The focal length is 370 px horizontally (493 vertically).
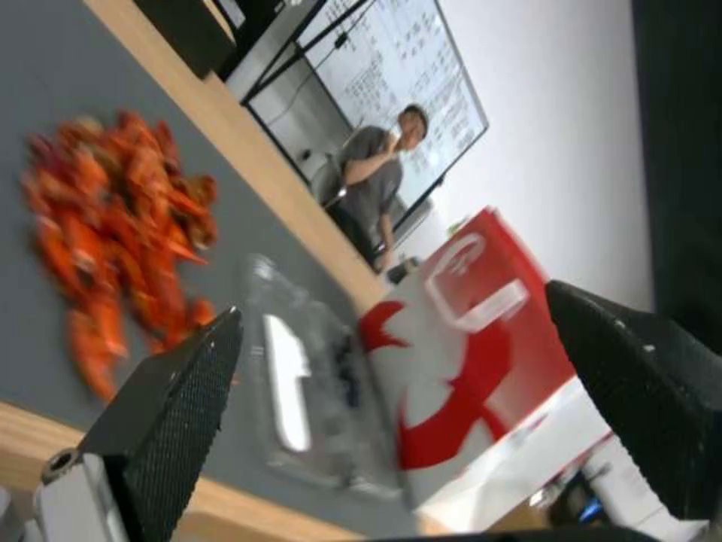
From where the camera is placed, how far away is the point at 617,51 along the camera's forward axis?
3.08 metres

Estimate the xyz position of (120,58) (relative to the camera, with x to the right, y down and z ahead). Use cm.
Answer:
(-28.2, -19.5, 42.5)

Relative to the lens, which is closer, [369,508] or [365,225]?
[369,508]

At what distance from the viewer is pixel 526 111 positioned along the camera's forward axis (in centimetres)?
316.7

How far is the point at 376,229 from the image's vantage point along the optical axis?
9.089 ft

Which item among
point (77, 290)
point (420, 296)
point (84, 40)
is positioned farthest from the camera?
point (420, 296)

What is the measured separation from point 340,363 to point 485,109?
304.6 centimetres

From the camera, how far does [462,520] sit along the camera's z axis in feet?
1.72

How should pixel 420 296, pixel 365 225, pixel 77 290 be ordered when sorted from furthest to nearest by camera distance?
1. pixel 365 225
2. pixel 420 296
3. pixel 77 290

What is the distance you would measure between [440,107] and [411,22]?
578 millimetres

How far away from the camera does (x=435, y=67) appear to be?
2844 millimetres

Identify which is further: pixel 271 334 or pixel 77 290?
pixel 271 334

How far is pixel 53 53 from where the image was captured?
32.3 cm

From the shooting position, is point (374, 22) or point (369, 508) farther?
point (374, 22)

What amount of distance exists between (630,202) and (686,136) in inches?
24.40

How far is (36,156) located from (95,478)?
0.899ft

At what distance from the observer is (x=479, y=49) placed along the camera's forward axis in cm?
287.6

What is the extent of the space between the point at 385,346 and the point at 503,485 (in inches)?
9.38

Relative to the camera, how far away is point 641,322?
0.09 metres

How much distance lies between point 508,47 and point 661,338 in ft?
10.98

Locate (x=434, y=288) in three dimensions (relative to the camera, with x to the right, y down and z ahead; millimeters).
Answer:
(123, 13, 609)

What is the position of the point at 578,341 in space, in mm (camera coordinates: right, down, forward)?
(61, 13, 101)

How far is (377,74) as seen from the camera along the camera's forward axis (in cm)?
276.4
